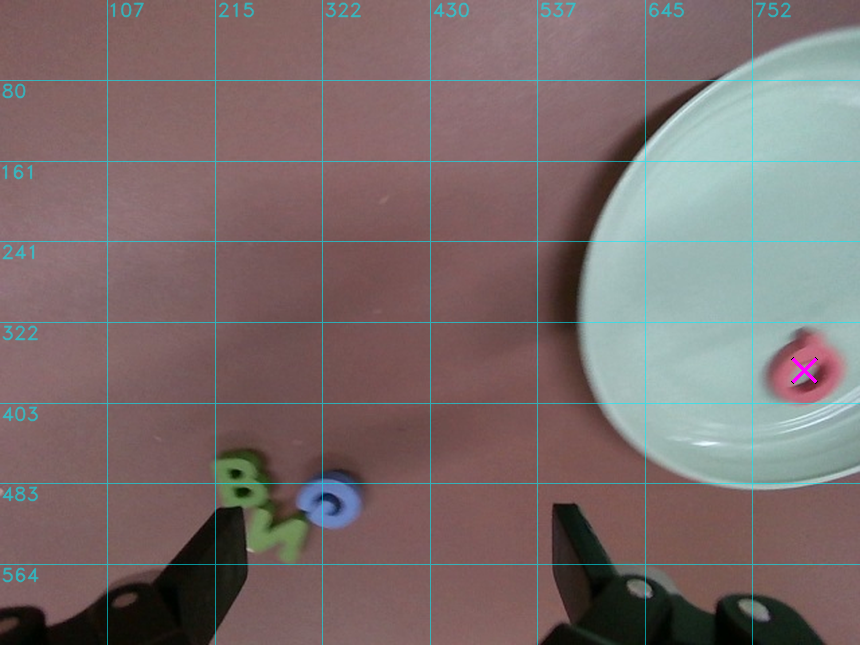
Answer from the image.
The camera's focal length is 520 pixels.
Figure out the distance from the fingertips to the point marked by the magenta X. Something like 21.5 centimeters.
